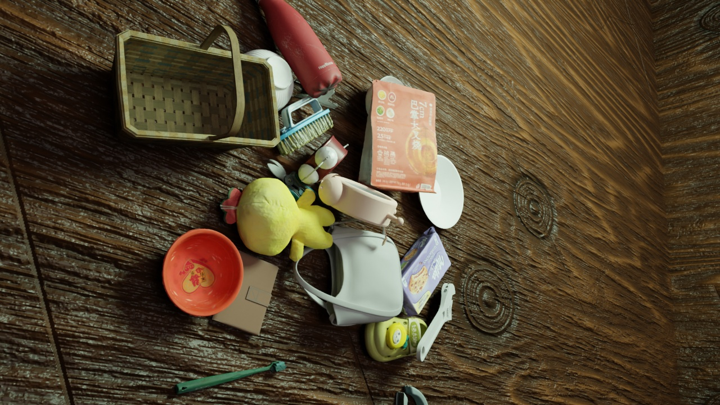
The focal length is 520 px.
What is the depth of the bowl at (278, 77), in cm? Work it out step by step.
Endpoints: (252, 50), (284, 106)
Real size ≈ 11.7 cm
Apparent size = sqrt((284 - 252)^2 + (106 - 50)^2) = 64 px
Distance = focal length * real size / apparent size = 520 * 11.7 / 64 = 95.1 cm
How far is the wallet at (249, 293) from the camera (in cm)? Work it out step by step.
Endpoints: (260, 259), (236, 328)
Real size ≈ 12.1 cm
Apparent size = sqrt((260 - 236)^2 + (328 - 259)^2) = 73 px
Distance = focal length * real size / apparent size = 520 * 12.1 / 73 = 86.2 cm
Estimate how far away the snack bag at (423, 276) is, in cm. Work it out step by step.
Endpoints: (432, 226), (409, 315)
Real size ≈ 20.0 cm
Apparent size = sqrt((432 - 409)^2 + (315 - 226)^2) = 92 px
Distance = focal length * real size / apparent size = 520 * 20.0 / 92 = 113.0 cm
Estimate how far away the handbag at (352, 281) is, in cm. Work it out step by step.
Endpoints: (293, 274), (401, 274)
Real size ≈ 20.3 cm
Apparent size = 401 - 293 = 108 px
Distance = focal length * real size / apparent size = 520 * 20.3 / 108 = 97.7 cm
